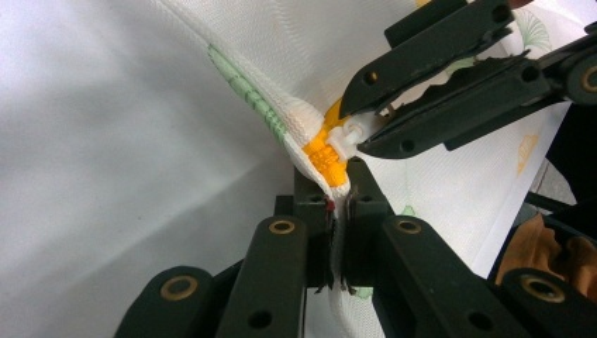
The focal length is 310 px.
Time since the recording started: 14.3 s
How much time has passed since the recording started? 14.3 s
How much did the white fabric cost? The photo can't tell us what the fabric cost.
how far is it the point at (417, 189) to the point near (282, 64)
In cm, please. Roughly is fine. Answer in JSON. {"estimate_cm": 10}
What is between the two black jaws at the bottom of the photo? A folded edge of white fabric is between the two black jaws at the bottom.
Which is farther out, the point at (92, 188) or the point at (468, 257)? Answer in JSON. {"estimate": "point at (468, 257)"}
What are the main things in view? White patterned fabric, an orange piece, a small white piece, black gripper jaws
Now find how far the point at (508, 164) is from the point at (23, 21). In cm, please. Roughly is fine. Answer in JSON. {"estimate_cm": 28}
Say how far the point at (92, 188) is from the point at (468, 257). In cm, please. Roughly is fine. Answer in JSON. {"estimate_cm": 21}
